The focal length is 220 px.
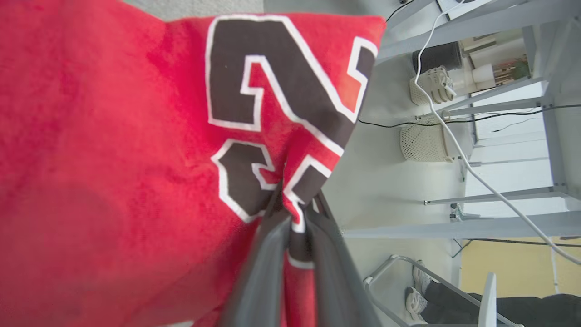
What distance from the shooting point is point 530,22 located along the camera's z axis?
18.72 inches

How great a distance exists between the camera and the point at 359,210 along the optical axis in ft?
3.811

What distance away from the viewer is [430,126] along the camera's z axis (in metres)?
1.332

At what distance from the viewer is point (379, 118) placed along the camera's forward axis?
1.359m

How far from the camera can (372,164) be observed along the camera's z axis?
1282mm

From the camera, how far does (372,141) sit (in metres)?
1.304

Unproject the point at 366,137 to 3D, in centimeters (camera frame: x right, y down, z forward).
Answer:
(43.6, -14.1, 126.0)

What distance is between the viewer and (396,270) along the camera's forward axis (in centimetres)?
131.3

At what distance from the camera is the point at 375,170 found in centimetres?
128.9

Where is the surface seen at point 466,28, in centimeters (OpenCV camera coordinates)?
(45.5, -34.1, 54.7)

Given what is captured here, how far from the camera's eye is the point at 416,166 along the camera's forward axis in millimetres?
1658
